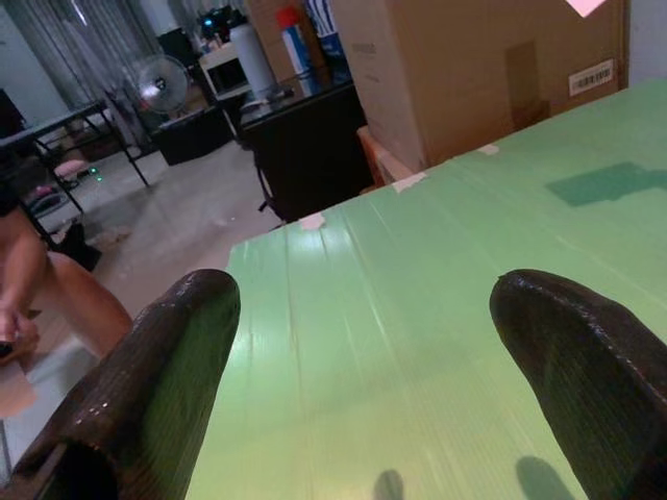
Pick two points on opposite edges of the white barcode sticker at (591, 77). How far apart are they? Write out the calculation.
True span ≈ 7.0 cm
Edge pixels: (569, 87), (613, 69)
Span in the image = sqrt((613 - 569)^2 + (87 - 69)^2) = 48 px
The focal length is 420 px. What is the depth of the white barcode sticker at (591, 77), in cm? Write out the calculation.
Distance from the camera = focal length * true span / span in the image = 420 * 7.0 / 48 = 61.2 cm
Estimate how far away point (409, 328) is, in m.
0.32
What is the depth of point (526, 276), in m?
0.09
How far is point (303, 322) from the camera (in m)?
0.38
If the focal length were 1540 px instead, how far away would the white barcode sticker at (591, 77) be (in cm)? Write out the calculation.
Distance from the camera = focal length * true span / span in the image = 1540 * 7.0 / 48 = 224.6 cm
